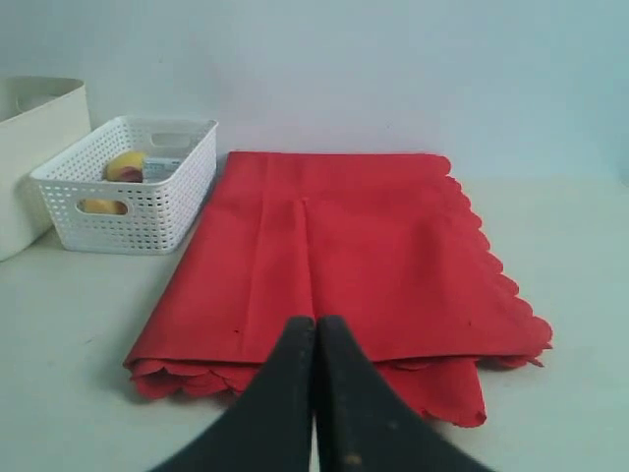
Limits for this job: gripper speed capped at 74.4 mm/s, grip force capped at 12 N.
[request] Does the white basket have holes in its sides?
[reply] Yes, it does.
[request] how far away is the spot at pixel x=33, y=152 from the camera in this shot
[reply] 52 cm, roughly.
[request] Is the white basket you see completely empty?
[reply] No, it isn't.
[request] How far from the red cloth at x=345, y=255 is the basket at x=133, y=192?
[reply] That's roughly 22 cm.
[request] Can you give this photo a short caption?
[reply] Folded red cloth beside a white basket
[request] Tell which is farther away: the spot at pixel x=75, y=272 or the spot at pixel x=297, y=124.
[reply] Farther: the spot at pixel x=297, y=124
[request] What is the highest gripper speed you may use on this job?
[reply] The gripper speed is capped at 74.4 mm/s.
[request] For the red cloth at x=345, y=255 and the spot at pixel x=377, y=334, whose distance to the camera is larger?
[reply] It would be the red cloth at x=345, y=255.
